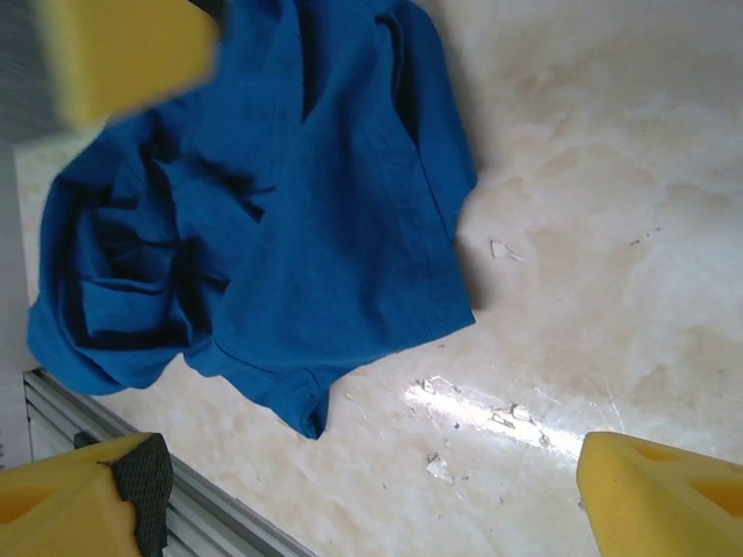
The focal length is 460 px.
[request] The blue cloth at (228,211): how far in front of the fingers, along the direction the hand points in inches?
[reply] 7.3 inches
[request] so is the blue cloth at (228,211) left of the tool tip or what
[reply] yes
